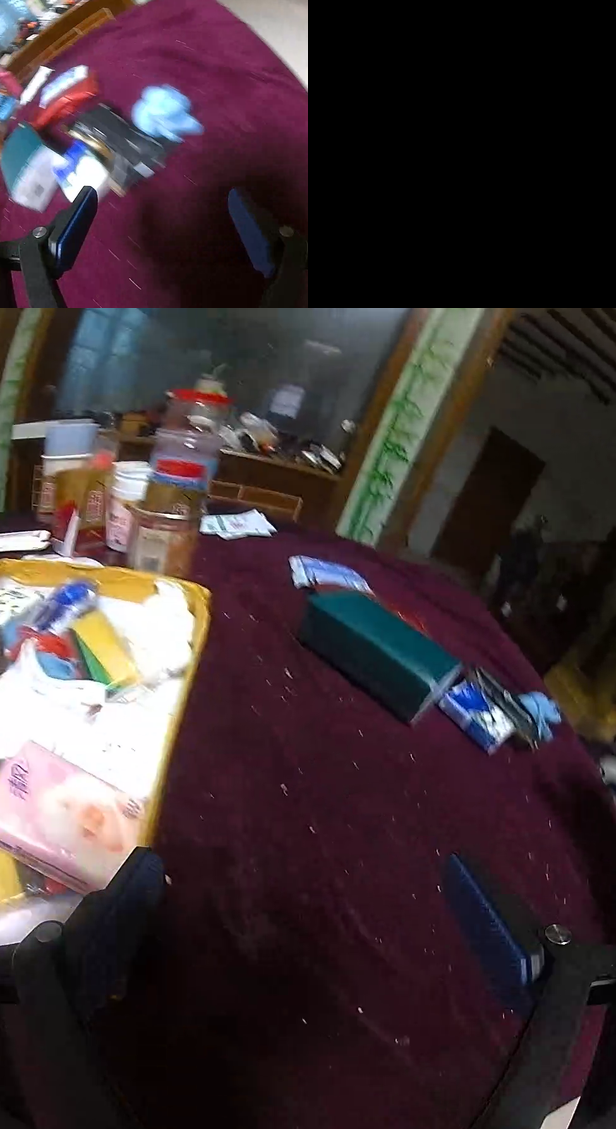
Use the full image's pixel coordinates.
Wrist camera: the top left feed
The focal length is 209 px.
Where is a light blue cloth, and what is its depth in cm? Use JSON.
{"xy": [164, 115], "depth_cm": 18.4}
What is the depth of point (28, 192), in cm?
21.4
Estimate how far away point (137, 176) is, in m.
0.180
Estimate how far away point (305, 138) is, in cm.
14.2
